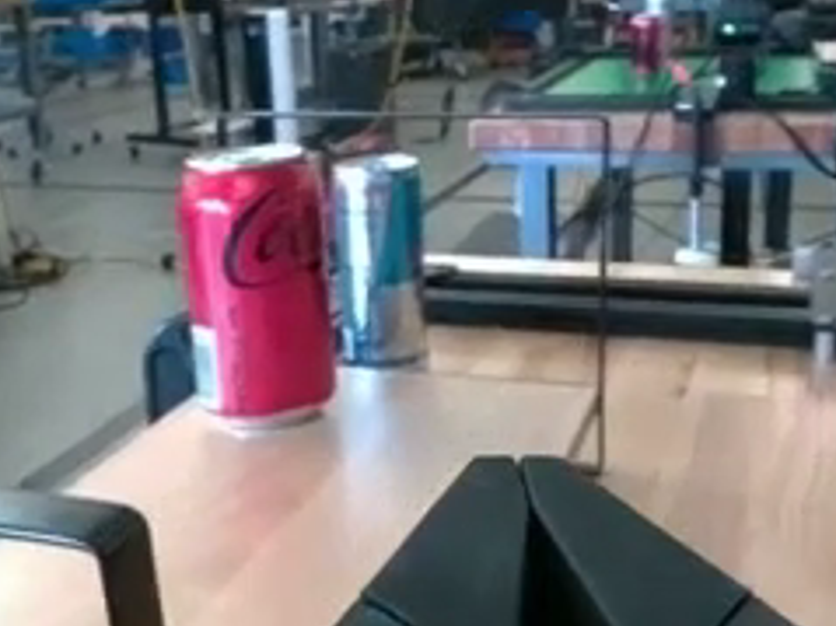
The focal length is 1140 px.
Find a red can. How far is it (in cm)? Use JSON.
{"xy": [253, 222], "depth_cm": 49.9}
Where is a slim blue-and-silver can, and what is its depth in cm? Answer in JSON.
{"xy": [379, 180], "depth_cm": 67.2}
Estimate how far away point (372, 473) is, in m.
0.483
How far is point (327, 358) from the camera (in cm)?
54.1
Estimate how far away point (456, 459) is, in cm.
49.2
